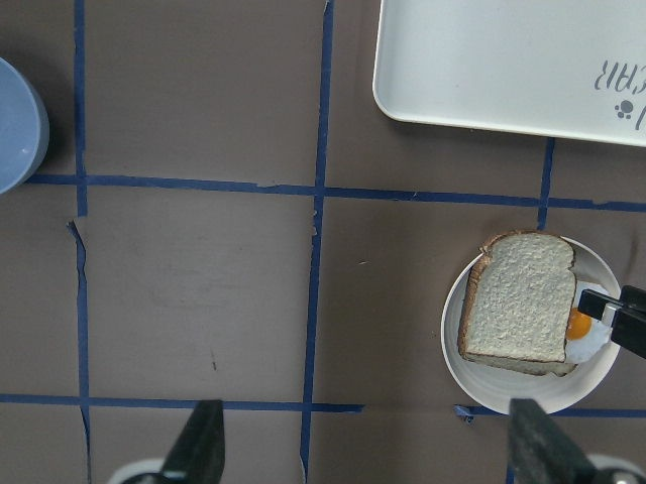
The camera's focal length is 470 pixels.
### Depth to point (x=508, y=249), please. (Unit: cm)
46.3 cm.

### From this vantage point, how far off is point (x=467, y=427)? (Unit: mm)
531 mm.

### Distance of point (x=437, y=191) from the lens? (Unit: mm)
492 mm.

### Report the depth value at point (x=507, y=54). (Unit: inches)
18.7 in.

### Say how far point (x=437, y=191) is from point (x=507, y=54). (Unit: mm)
153 mm.

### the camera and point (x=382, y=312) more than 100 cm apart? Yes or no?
No.

